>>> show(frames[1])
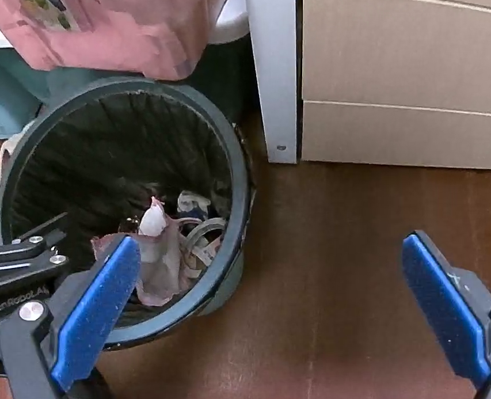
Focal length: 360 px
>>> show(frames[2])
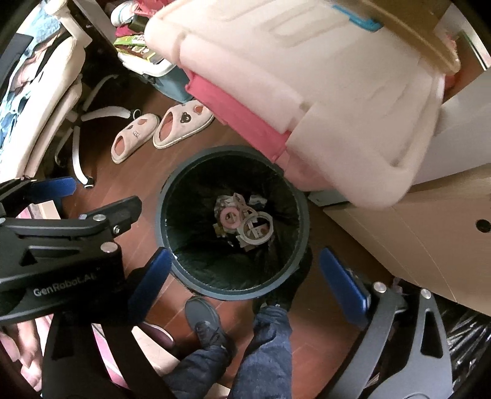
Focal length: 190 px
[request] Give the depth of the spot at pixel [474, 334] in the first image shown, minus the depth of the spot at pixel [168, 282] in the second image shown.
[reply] -0.535 m
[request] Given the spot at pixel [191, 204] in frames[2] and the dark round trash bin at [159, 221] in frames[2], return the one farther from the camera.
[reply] The spot at pixel [191, 204] in frames[2]
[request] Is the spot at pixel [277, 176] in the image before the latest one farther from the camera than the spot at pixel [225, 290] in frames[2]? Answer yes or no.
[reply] Yes
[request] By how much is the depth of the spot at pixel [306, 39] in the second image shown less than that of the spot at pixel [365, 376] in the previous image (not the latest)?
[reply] 0.390 m
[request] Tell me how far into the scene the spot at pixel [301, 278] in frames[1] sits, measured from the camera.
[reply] 0.550 m
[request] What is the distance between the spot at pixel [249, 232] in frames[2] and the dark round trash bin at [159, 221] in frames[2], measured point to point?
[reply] 0.287 m
